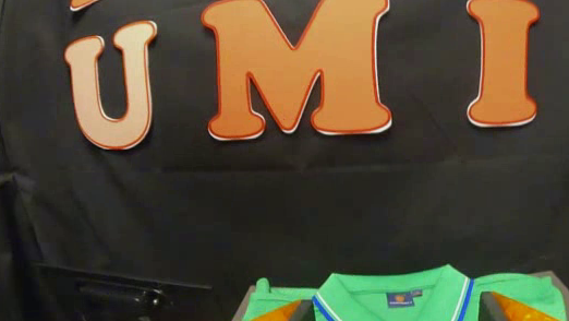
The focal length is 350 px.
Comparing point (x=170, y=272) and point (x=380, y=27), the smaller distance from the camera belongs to point (x=380, y=27).
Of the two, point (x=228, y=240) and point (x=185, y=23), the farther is point (x=228, y=240).
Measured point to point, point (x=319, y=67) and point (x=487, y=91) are 369 millimetres apart.
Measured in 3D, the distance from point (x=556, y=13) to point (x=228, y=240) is 1016 millimetres.
